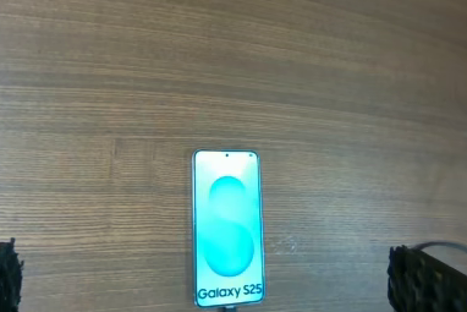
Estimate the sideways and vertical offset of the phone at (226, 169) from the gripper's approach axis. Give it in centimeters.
right 1.4, down 14.0
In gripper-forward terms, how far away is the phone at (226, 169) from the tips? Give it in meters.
0.264
